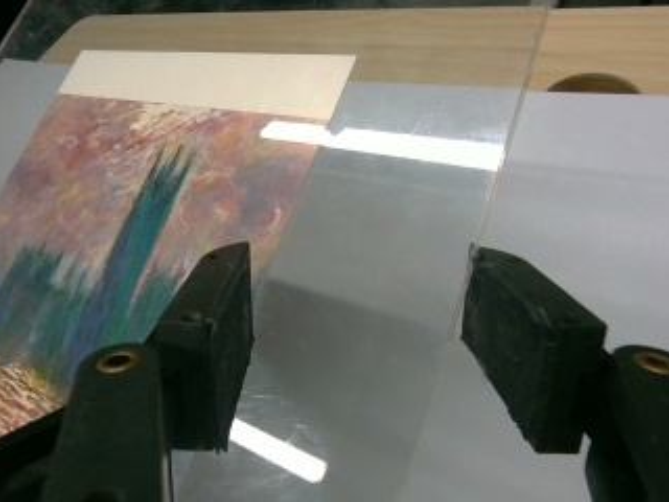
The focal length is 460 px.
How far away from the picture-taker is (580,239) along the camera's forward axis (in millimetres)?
192

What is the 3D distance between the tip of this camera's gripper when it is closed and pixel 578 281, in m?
0.116

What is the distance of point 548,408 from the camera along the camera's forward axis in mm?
75

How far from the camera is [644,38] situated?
0.865 feet

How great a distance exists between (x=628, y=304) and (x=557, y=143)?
8.4 centimetres

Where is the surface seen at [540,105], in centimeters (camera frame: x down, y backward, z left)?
(-7.3, -23.2, -10.4)

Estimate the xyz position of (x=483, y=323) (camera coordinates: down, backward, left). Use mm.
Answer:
(15, -96, -31)

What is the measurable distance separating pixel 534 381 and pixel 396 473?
110 mm

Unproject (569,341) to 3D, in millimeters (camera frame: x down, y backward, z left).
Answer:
(14, -71, -36)

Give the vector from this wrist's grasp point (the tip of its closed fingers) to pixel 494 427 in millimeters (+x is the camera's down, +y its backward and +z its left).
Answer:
(58, -53, -52)

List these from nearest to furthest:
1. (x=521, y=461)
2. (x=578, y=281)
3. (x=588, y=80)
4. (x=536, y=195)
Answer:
(x=521, y=461)
(x=578, y=281)
(x=536, y=195)
(x=588, y=80)

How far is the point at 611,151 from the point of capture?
20.7cm

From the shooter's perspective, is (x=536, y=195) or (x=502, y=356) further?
(x=536, y=195)

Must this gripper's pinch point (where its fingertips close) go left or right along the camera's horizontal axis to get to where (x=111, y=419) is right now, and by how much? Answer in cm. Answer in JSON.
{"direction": "left", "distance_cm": 3.3}

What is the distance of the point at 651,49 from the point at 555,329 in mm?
267

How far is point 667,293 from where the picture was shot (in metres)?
0.172

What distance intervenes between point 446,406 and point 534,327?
110 millimetres

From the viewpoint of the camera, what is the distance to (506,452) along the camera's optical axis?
161 mm

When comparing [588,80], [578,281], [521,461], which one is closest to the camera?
[521,461]

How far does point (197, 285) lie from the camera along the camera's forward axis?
85 mm

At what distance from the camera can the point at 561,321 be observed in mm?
72

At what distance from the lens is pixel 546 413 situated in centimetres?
7.5

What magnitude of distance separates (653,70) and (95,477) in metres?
0.311

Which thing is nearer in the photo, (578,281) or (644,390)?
(644,390)

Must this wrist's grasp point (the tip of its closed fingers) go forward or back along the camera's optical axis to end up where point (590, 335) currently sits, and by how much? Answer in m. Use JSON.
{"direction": "back", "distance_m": 0.042}

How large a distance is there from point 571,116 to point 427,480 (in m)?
0.179

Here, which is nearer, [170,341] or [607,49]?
[170,341]
